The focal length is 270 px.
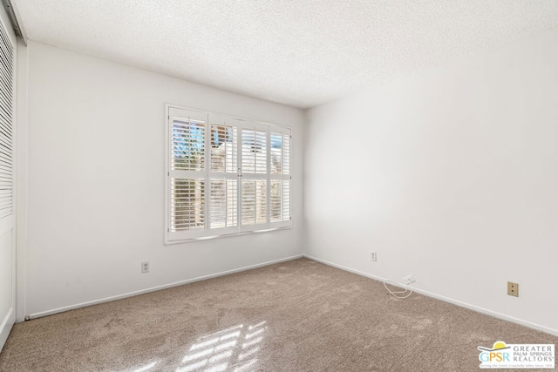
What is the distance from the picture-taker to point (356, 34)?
2.26m

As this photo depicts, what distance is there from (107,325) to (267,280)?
5.49 ft

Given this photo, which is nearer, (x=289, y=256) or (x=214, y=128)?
(x=214, y=128)

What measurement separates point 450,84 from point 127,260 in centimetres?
375

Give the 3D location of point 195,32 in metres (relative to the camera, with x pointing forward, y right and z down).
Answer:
(2.24, -0.68, -1.26)

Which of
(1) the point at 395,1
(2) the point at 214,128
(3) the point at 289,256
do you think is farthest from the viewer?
(3) the point at 289,256

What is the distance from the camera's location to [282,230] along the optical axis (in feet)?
13.7

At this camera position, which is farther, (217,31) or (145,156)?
(145,156)

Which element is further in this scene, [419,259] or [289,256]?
[289,256]

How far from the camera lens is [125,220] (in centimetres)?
284

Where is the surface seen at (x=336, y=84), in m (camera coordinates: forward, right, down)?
(3.35, 0.71, -1.25)

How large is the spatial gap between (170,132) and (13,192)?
1.44m

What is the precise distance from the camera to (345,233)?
381 centimetres

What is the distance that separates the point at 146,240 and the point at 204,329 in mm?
1257

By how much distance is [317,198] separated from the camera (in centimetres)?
423

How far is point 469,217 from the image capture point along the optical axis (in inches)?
103

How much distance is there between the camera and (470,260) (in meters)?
2.61

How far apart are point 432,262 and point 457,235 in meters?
0.40

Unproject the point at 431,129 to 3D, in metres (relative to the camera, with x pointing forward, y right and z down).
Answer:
(2.89, 1.61, -0.60)

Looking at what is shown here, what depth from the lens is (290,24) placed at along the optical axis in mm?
2137

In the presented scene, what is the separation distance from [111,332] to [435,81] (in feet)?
12.4

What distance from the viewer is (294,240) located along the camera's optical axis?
14.3ft

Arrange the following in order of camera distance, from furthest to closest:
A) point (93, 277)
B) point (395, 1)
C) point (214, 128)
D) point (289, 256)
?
1. point (289, 256)
2. point (214, 128)
3. point (93, 277)
4. point (395, 1)
